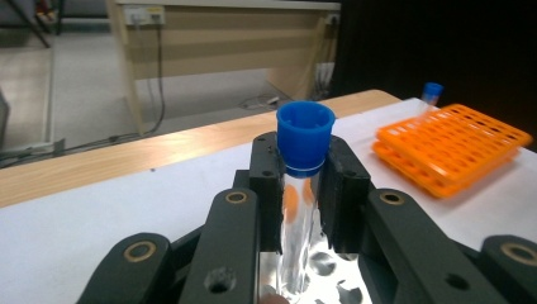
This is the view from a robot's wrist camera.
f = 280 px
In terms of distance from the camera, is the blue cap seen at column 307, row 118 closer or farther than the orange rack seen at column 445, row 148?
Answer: Closer.
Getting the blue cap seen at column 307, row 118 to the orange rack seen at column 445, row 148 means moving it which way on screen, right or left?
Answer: Right.
